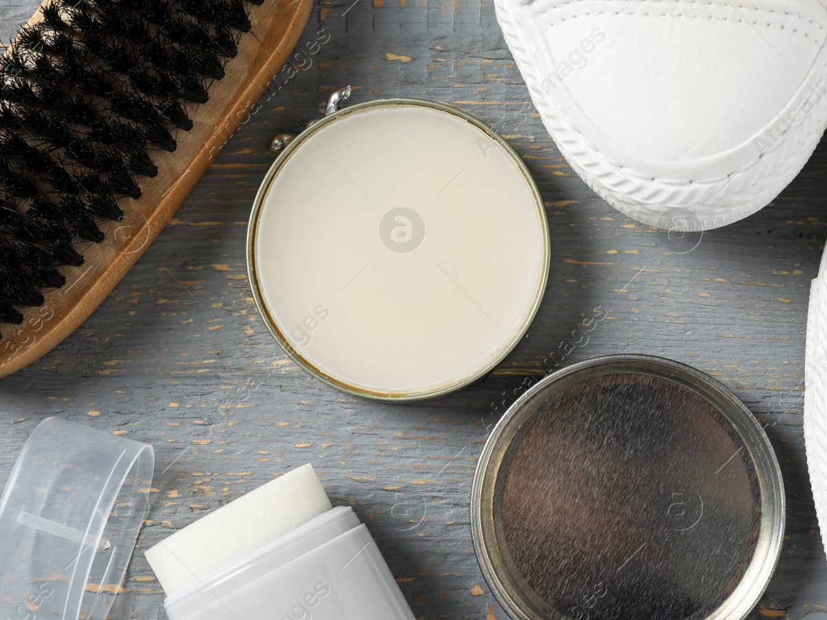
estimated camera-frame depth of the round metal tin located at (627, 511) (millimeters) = 218
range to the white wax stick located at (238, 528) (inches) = 8
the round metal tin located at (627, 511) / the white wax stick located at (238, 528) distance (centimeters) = 9
